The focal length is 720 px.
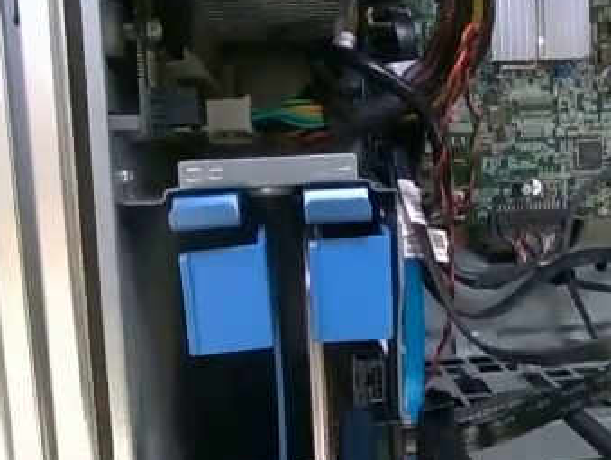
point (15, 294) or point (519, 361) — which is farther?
point (15, 294)

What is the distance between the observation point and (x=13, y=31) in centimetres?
32.0

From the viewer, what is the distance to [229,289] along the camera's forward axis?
0.18m

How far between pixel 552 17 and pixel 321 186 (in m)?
0.18

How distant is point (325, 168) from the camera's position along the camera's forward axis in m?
0.18

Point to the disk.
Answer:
[359,397]

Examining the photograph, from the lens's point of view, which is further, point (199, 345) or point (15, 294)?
point (15, 294)

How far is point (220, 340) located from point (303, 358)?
26mm

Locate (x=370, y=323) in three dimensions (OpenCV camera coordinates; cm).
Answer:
(1.6, 2.4, 18.0)

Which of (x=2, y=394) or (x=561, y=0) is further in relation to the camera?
(x=2, y=394)

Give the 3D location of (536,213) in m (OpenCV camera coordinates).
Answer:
(0.103, -0.007, 0.313)

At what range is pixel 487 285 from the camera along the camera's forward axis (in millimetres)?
315

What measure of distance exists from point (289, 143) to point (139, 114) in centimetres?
7.6

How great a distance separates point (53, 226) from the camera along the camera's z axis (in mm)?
328

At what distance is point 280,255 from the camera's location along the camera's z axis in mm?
189

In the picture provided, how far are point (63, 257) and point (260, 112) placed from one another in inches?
5.59

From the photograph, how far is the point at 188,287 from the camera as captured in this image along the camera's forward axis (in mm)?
178

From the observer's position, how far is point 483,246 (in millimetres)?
319
